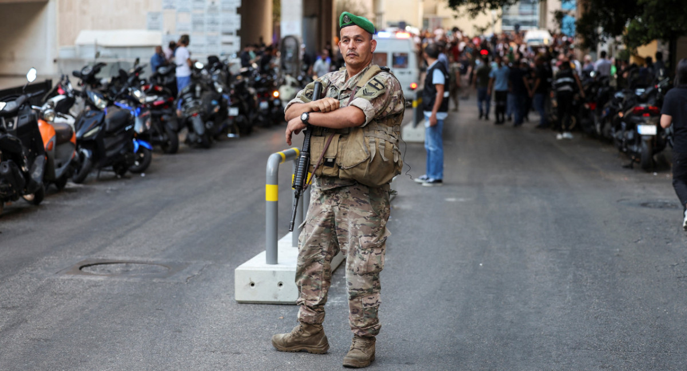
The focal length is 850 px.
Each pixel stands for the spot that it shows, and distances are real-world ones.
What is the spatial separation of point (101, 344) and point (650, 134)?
400 inches

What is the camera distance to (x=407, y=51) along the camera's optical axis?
31203 mm

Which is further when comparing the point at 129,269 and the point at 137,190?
the point at 137,190

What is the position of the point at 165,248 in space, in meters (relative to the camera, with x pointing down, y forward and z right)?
(0.56, 7.60, -1.59)

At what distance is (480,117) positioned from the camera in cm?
2625

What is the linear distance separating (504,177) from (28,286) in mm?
8159

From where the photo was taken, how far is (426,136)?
11.5 metres

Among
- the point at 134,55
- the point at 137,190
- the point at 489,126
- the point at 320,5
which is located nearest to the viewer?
the point at 137,190

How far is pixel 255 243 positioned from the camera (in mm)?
7844

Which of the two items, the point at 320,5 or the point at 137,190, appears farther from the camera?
the point at 320,5

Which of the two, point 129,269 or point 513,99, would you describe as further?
point 513,99

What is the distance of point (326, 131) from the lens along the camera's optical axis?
4.49 metres

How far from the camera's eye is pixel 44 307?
5684 millimetres

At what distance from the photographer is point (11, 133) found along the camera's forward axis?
9.02 m

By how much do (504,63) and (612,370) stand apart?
20.9 metres

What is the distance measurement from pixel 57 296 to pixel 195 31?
1997 cm

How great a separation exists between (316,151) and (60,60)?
25.8 meters

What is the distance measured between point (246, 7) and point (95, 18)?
10532 millimetres

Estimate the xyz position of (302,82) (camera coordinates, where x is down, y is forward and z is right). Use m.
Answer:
(-3.12, 25.53, -1.23)

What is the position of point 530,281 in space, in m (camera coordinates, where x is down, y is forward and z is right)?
(0.74, 6.53, 1.44)

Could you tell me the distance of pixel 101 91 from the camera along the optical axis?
1231 cm

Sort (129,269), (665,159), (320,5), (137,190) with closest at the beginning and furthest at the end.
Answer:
(129,269) → (137,190) → (665,159) → (320,5)

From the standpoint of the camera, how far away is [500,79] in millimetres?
24047
